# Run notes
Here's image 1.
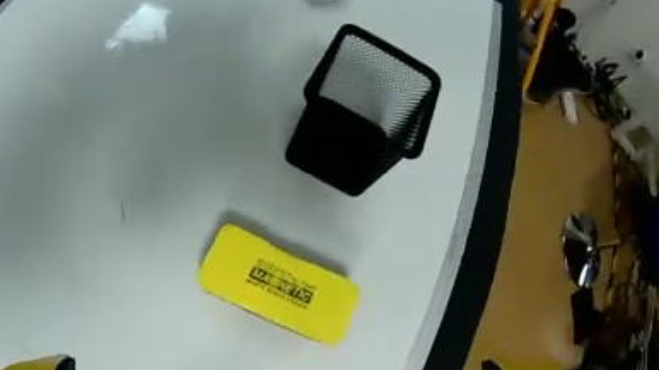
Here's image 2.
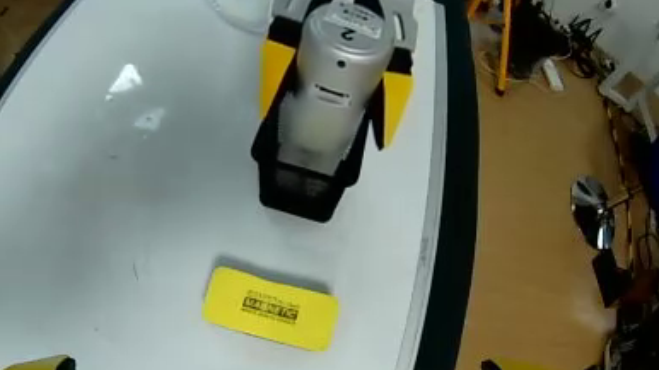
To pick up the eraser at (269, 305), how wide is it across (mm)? 47 mm
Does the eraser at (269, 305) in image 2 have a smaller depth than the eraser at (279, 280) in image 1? no
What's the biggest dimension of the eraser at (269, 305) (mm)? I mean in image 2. 110 mm
